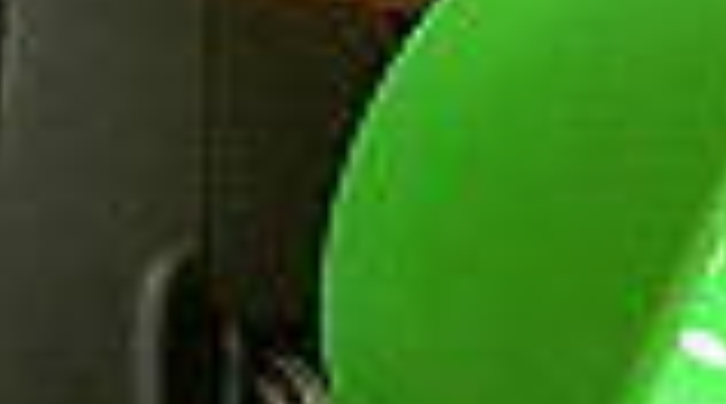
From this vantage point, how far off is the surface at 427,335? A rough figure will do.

around 124 mm

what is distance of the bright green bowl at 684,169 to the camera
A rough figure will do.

around 94 mm

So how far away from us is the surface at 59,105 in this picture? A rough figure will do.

around 444 mm

